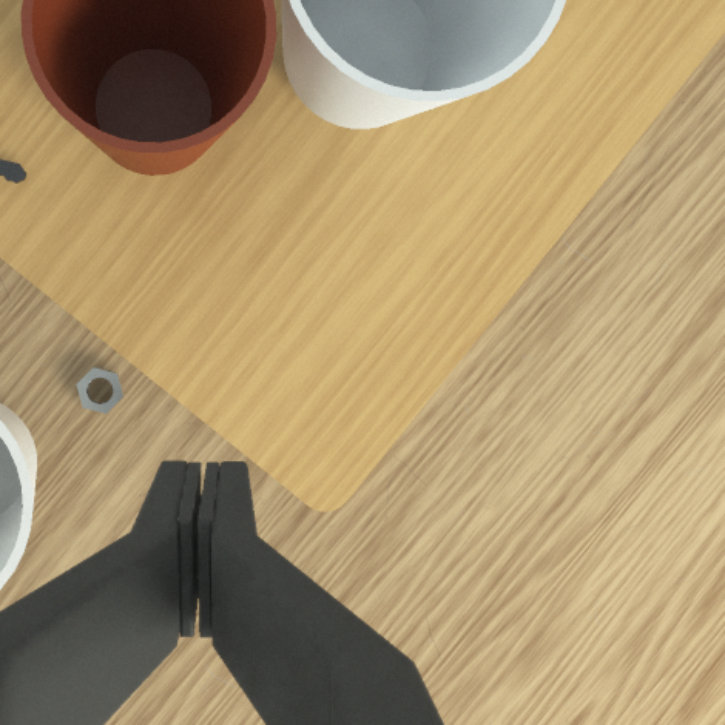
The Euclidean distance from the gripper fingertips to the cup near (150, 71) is 24.1 cm.
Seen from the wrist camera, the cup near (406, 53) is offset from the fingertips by 6.4 cm to the right.
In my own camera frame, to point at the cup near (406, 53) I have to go up.
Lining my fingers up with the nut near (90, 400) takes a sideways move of 5.7 cm to the left.
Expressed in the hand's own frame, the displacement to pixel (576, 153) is 13.5 cm to the right, 3.8 cm up and 24.2 cm forward.
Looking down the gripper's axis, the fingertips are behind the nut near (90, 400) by 18.7 cm.
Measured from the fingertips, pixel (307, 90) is 21.7 cm away.
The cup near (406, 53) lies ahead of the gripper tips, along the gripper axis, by 24.1 cm.
